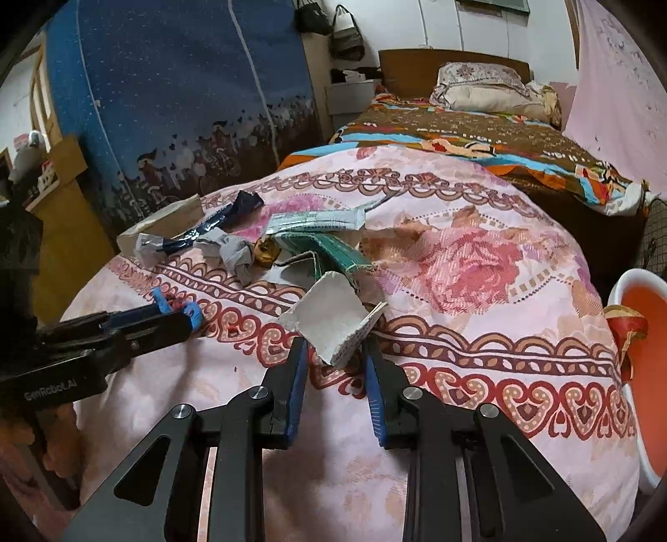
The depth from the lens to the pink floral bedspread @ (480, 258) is 15cm.
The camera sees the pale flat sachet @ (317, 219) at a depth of 17cm.
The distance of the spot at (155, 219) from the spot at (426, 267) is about 33cm.
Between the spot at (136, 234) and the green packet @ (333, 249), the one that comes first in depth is the green packet @ (333, 249).
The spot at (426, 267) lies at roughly 17cm from the camera.
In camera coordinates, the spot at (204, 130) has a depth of 78cm.
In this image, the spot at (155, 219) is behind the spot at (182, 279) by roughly 9cm.
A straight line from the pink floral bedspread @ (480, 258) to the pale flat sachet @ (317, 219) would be 12cm long.
